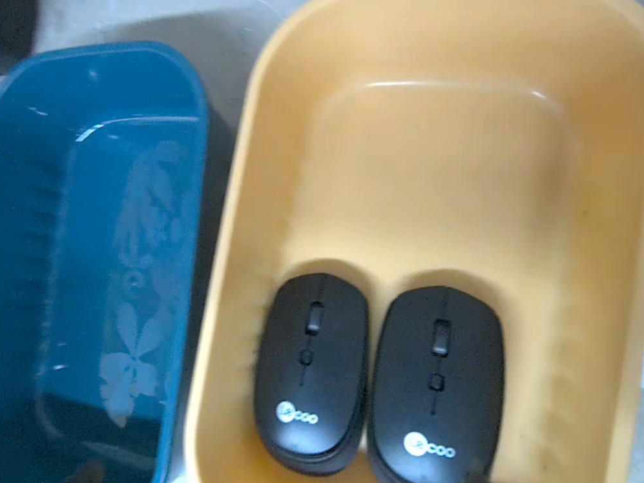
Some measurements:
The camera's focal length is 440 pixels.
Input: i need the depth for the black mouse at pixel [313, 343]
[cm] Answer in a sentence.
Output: The camera depth at the black mouse at pixel [313, 343] is 22.2 centimeters.
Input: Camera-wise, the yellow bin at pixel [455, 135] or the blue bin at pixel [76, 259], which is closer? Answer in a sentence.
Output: Out of the yellow bin at pixel [455, 135] and the blue bin at pixel [76, 259], closest to the camera is the yellow bin.
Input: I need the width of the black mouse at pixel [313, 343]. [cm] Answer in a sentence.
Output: Measured across, the black mouse at pixel [313, 343] comes to 5.6 centimeters.
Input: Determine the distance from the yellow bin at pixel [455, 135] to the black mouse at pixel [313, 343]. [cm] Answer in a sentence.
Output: The segment joining the yellow bin at pixel [455, 135] and the black mouse at pixel [313, 343] has a length of 12.6 centimeters.
